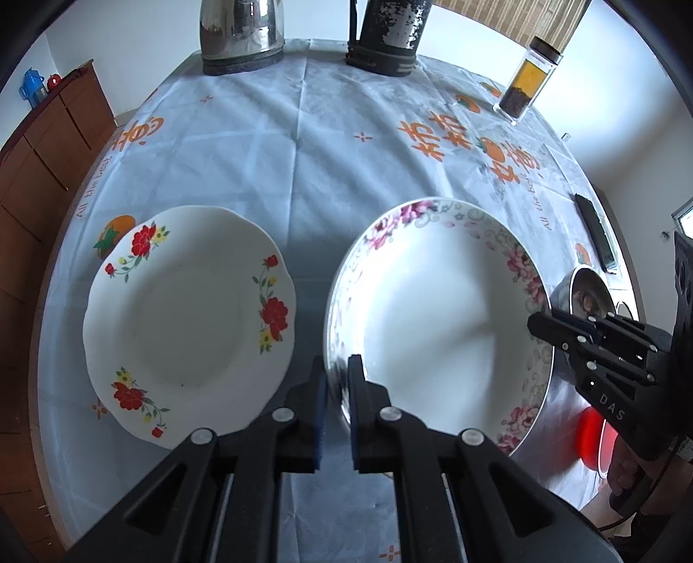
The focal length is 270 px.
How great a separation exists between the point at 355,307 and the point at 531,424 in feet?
0.508

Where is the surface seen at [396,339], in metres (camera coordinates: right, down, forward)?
(0.034, 0.026, 0.155)

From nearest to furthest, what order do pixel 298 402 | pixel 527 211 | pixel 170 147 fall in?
pixel 298 402
pixel 170 147
pixel 527 211

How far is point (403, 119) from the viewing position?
293 millimetres

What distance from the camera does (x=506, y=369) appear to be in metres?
0.163

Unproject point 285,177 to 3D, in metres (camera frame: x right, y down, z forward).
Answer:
(-0.052, -0.114, 0.233)

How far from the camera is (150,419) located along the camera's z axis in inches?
5.18

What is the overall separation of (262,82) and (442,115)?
28.2 centimetres

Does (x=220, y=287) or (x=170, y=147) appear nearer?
(x=220, y=287)

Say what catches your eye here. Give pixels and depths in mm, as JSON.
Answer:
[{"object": "pink-flowered plate", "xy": [438, 320], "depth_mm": 163}]

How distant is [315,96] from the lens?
291 millimetres

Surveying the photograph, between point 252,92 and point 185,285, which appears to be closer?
point 185,285

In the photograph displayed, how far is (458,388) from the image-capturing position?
0.156m

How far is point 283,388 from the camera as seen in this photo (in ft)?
0.569

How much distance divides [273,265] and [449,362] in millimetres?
134

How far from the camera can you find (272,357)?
0.511ft

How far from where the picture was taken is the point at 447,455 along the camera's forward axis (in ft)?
0.211

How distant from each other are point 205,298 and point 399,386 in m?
0.152
